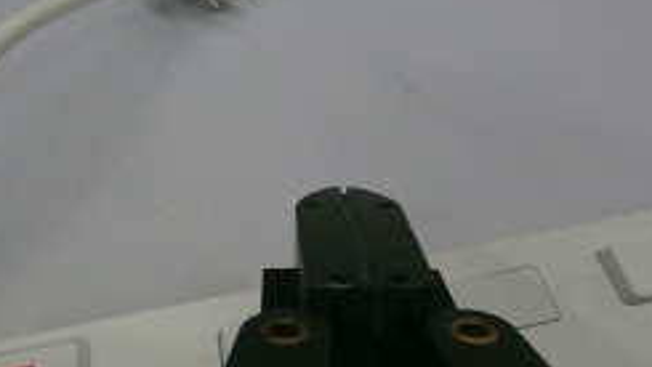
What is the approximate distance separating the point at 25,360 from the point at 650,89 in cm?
20.5

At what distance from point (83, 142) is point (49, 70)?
0.044 m

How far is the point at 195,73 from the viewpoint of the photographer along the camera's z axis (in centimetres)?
21.2

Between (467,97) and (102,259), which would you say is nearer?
(102,259)

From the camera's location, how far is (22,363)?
120 millimetres

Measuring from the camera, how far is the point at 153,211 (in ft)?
0.574

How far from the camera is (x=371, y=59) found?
0.701 feet

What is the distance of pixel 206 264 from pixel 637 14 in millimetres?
185

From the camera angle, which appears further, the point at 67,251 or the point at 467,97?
the point at 467,97

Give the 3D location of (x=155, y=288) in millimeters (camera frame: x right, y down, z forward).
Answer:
(-48, 30, 159)

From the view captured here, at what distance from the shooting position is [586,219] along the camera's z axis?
0.559ft

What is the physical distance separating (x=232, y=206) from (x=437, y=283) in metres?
0.102

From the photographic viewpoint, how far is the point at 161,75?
0.212m

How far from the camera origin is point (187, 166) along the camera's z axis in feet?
0.609

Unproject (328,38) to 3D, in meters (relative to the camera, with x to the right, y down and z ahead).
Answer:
(0.001, -0.055, 0.222)

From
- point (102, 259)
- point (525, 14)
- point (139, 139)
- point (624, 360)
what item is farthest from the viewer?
point (525, 14)

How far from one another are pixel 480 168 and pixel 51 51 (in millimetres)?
167

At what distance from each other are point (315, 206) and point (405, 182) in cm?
8.2

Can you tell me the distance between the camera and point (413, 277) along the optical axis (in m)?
0.078

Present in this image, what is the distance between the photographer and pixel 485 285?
0.430 feet

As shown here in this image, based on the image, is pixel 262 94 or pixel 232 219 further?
pixel 262 94

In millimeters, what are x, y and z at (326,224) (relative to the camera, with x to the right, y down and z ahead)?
(0, 7, 93)

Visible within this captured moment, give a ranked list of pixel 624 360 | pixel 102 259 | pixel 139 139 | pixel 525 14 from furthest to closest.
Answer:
pixel 525 14
pixel 139 139
pixel 102 259
pixel 624 360
